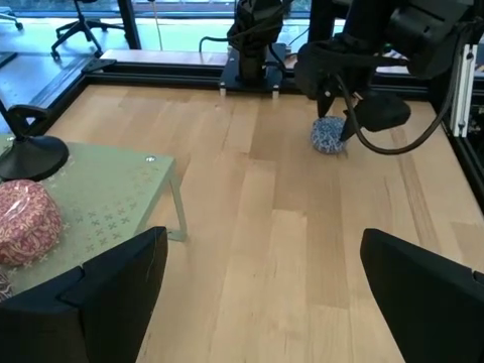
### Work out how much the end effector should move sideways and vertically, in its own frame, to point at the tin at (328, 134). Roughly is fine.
Right: 0.14 meters, then down: 0.05 meters.

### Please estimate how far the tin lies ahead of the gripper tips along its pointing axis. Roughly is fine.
0.42 meters.

